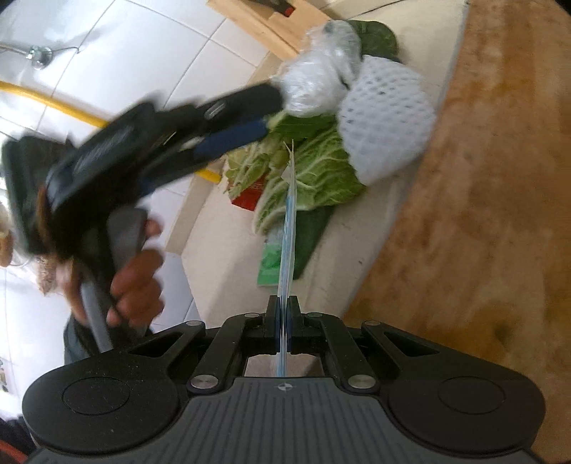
What's the distance to point (197, 304) from the camera position in m?
0.384 metres
Is point (222, 183) at less than 0.8 metres from the camera?
yes
Which is nearer to us in this shot, point (235, 282) or point (227, 117)?
point (227, 117)
Can you see whether point (408, 264) or point (198, 44) is farther from the camera?
point (198, 44)
How far is it from point (197, 304) over to point (235, 282) in m?
0.114 metres
